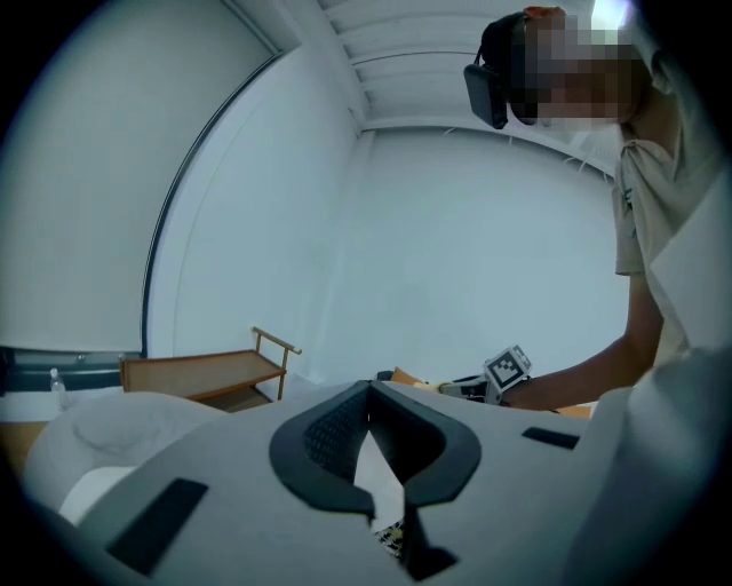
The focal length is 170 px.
From the viewpoint of this photo, point 440,150 is 119.6 centimetres away.
From the viewpoint of this photo, point 286,393 is 121.8 centimetres away.
From the viewpoint of this photo, point 323,323 is 135.0 centimetres away.
From the viewpoint of this photo, point 276,269 is 98.7 centimetres away.
From the viewpoint of this photo, point 303,203 is 106.0 centimetres away.
From the viewpoint of this photo, point 308,385 is 124.4 centimetres away.
Point 407,298 appears at a camera distance of 118.2 centimetres.
The distance from point 440,150 to point 303,203 is 127.3 centimetres.
